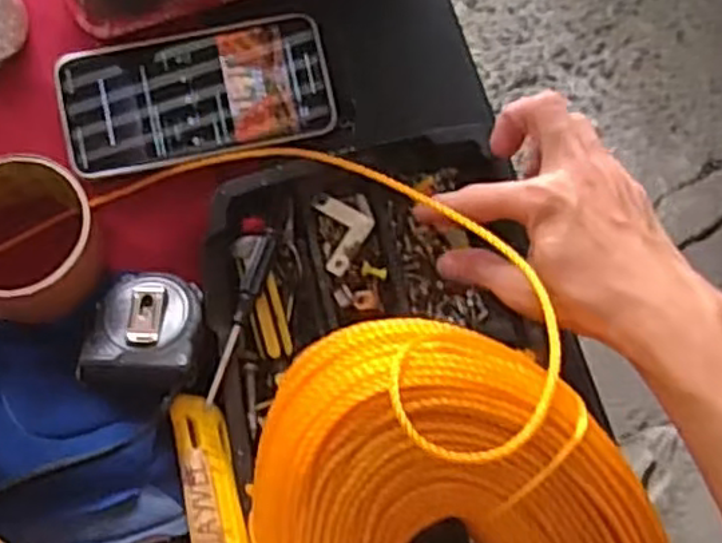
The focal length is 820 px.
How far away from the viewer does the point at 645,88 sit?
1.408 metres

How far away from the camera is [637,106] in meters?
1.400

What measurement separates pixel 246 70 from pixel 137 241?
12.2cm

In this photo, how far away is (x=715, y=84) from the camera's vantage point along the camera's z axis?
1.434 meters

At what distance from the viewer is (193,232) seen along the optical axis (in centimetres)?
47.9

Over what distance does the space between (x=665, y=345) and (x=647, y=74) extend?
3.687ft

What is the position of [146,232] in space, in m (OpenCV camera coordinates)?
(-0.127, -0.023, 0.472)

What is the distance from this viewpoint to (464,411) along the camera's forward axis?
35.4 cm

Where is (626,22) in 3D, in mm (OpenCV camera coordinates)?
(403, -393, 1426)

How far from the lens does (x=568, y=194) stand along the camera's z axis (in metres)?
0.418

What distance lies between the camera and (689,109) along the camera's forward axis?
1.410 m

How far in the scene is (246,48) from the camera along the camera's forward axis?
495mm

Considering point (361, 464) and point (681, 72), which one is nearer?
point (361, 464)

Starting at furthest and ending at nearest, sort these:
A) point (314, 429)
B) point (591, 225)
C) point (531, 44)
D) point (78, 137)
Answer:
point (531, 44), point (78, 137), point (591, 225), point (314, 429)

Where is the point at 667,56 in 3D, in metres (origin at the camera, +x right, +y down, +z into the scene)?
(0.463, -0.334, 1.424)

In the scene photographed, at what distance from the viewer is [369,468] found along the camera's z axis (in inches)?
13.98

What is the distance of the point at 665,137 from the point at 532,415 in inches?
44.86

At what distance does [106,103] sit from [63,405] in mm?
182

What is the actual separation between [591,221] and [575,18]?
1.089 metres

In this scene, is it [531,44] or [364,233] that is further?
[531,44]

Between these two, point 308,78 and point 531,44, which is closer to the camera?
point 308,78

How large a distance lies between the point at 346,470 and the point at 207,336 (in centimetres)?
12.3

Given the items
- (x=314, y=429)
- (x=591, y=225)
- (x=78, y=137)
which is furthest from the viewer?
(x=78, y=137)
